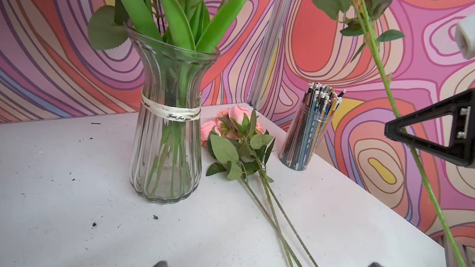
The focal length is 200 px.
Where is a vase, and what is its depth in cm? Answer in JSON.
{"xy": [166, 152], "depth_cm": 26.3}
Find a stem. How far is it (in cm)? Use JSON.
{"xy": [313, 261], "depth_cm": 31.8}
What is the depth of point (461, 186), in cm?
48.6
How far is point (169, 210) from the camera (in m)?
0.302
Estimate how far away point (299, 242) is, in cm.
34.0
